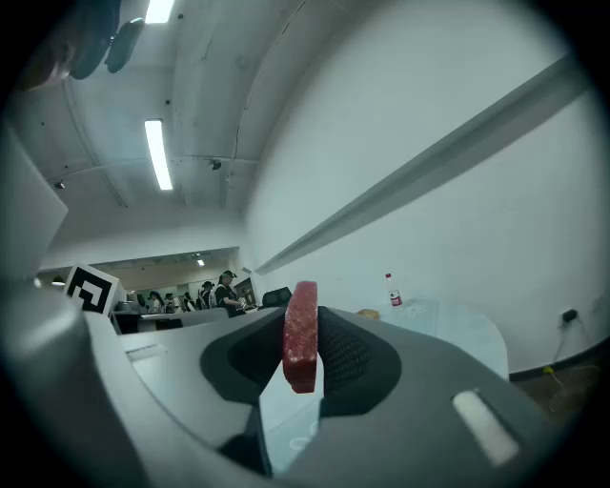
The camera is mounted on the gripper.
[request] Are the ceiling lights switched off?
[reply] No, they are lit.
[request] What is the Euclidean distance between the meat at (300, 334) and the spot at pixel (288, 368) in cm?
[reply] Approx. 2.4 centimetres.
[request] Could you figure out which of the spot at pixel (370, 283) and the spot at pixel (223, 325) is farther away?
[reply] The spot at pixel (370, 283).
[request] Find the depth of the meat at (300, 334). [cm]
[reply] Approx. 8.7 centimetres.
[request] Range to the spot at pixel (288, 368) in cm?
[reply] Approx. 7.3 centimetres.
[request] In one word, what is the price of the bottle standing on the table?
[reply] Unknown
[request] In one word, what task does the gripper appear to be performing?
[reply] Grasping
